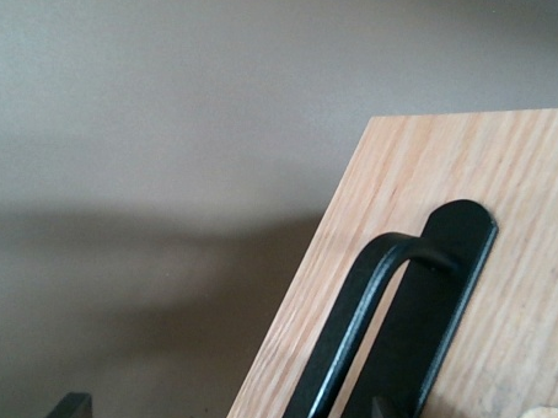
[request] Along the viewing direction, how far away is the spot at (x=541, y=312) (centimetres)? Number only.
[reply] 14.7
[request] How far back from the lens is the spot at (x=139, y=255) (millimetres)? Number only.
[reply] 366
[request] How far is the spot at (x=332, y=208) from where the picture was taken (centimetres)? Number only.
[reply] 25.2
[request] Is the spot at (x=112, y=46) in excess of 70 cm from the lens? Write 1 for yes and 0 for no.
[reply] 0
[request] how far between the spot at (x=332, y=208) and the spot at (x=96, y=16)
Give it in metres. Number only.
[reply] 0.218
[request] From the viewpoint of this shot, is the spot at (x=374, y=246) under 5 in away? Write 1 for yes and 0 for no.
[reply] 0
